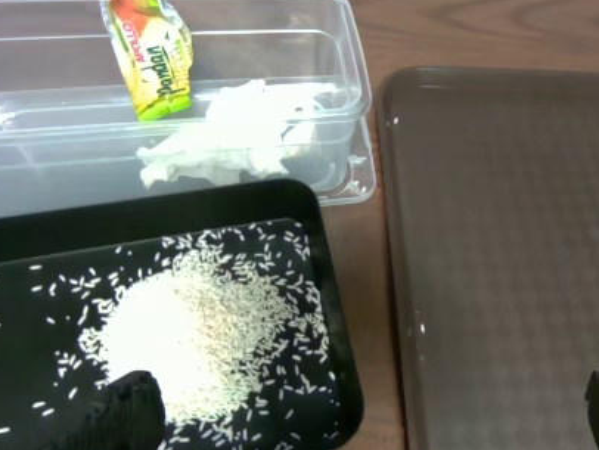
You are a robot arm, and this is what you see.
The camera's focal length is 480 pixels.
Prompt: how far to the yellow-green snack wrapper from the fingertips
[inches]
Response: 14.3

